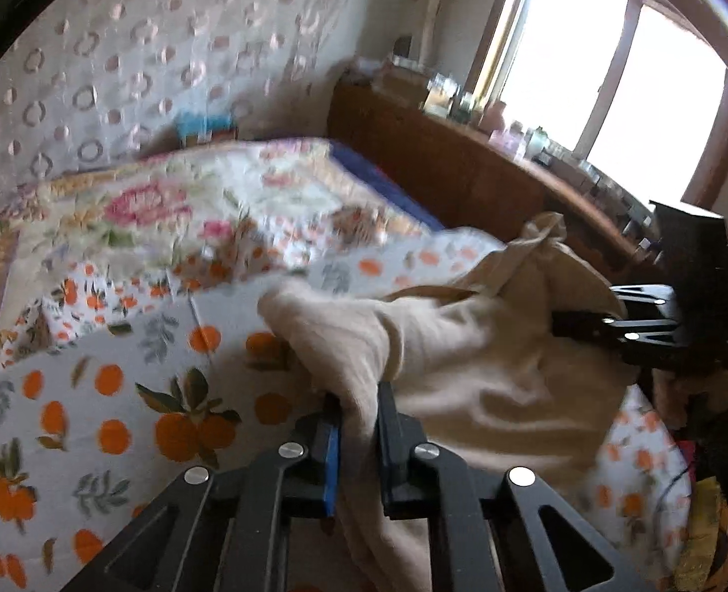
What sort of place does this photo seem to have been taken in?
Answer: It looks like a bedroom, with a window and a cluttered wooden ledge beside the bed.
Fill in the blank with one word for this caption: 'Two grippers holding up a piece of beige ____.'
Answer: Fabric
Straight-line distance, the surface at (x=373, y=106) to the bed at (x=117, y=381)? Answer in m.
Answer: 1.88 m
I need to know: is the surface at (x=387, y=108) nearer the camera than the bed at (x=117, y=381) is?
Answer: Nope
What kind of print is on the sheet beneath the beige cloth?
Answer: It has orange fruits with leaves and grey sprigs on a pale background.
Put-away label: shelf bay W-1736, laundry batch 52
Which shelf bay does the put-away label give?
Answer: Shelf bay W-1736
